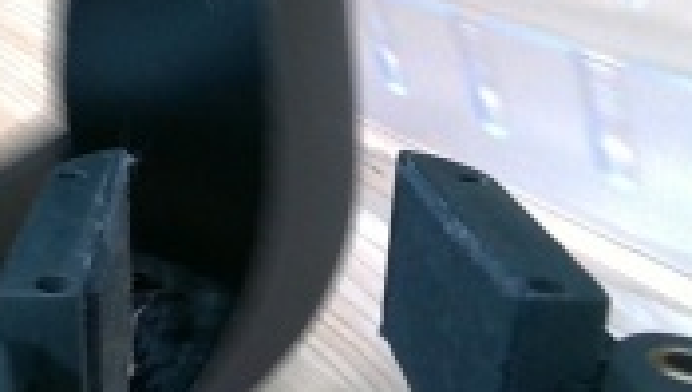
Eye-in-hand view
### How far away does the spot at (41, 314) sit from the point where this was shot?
I'd say 7 cm.

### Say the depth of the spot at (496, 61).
Close to 23 cm.

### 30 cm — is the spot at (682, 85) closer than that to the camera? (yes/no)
yes

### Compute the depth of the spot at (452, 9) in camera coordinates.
I'd say 23 cm.

